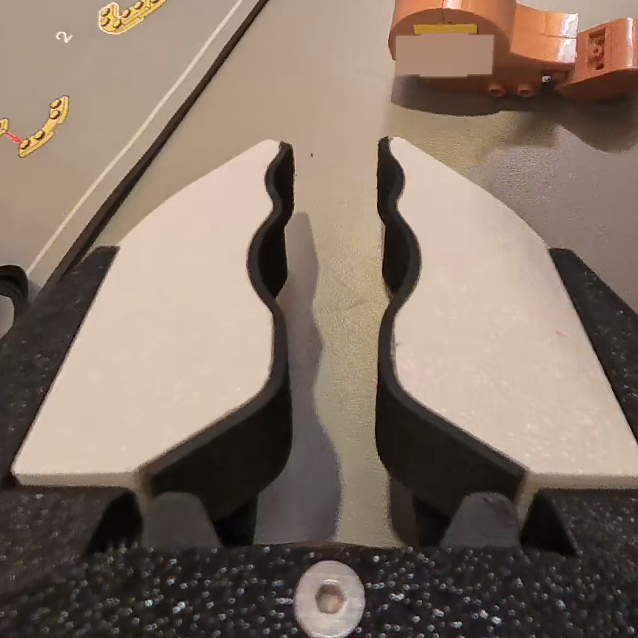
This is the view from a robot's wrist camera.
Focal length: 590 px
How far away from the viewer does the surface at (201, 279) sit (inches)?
Roughly 3.5 in
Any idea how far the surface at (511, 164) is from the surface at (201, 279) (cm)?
Roughly 10.6 cm
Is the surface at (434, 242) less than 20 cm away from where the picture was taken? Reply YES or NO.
YES
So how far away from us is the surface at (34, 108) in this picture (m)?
Roughly 0.183 m
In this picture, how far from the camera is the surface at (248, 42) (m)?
Roughly 0.179 m
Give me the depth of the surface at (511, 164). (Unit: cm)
Roughly 15.7 cm
